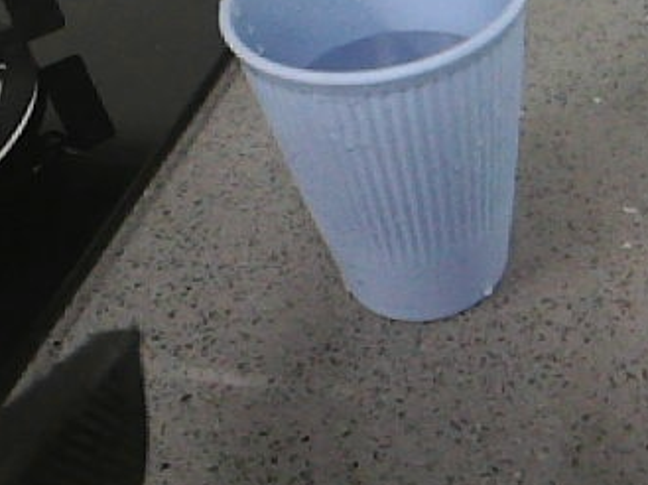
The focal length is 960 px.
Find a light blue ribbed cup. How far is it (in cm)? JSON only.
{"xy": [388, 125], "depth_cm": 23.4}
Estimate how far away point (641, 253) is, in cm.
31.4
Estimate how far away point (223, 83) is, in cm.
41.4
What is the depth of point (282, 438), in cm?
27.6
